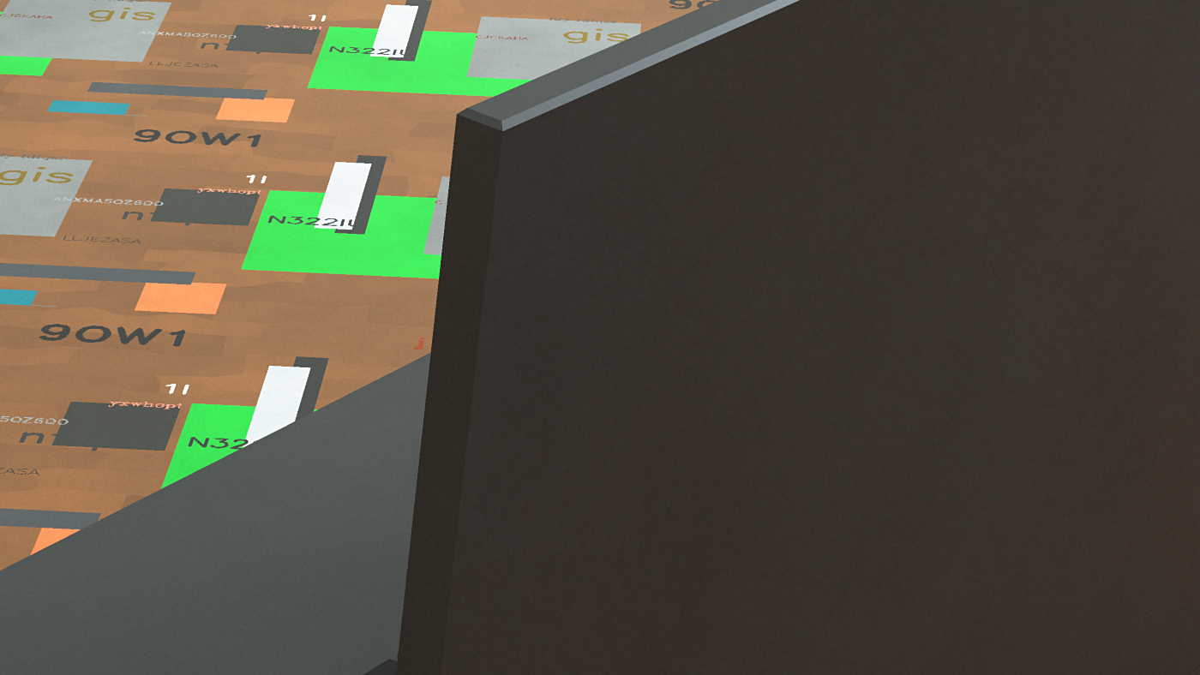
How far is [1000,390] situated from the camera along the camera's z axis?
71.4 cm

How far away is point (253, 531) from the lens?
35.82 inches

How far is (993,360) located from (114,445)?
34.2cm

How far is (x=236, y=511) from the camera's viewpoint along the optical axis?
0.92 m

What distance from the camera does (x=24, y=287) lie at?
1.08 meters

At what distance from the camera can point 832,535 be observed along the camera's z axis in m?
0.67

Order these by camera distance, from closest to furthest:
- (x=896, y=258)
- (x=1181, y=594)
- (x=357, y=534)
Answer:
(x=896, y=258), (x=1181, y=594), (x=357, y=534)

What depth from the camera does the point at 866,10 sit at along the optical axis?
0.61 meters

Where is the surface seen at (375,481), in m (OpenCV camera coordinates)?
(-0.055, 0.036, 0.939)

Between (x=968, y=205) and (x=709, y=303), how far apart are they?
8.8cm

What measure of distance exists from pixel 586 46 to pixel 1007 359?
23.88 inches

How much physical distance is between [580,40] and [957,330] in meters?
0.64

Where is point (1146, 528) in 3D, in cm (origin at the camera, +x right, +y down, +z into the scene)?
(11.6, 4.1, 80.8)

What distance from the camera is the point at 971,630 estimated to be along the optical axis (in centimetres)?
74.3

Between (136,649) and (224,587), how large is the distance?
0.04 m

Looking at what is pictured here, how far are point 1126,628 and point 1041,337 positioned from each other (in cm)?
11.9

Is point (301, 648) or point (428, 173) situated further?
point (428, 173)

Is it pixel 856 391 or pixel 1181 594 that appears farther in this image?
pixel 1181 594

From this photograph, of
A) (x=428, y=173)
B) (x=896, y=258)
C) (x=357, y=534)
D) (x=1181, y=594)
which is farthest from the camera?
(x=428, y=173)

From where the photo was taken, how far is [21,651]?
33.40 inches

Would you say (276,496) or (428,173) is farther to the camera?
(428,173)

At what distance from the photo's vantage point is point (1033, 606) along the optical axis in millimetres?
767

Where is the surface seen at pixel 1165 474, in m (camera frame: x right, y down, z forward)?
(0.120, 0.029, 0.806)
